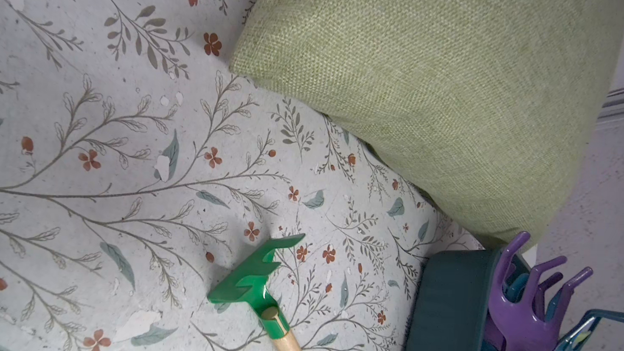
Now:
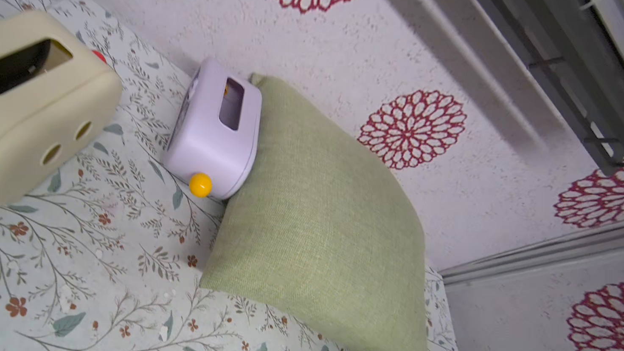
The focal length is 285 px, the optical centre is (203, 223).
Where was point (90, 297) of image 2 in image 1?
[8, 89]
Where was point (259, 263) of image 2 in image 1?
[361, 16]
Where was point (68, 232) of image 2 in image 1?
out of view
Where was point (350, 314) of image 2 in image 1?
[494, 142]
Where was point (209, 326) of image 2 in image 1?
[239, 162]
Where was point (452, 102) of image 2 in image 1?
out of view
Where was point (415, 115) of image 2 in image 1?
out of view
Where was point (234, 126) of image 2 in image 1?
out of view
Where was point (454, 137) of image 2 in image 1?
out of view
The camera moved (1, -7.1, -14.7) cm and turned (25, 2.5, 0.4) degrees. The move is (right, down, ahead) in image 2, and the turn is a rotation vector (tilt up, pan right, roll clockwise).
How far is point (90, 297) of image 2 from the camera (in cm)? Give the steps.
In image 1: (8, 89)
Lens distortion: small, but non-square pixels can throw off triangulation
Depth by eye ≈ 30.8 cm
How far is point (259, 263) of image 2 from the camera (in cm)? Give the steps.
In image 1: (361, 16)
Lens distortion: small, but non-square pixels can throw off triangulation
Depth by eye ≈ 32.6 cm
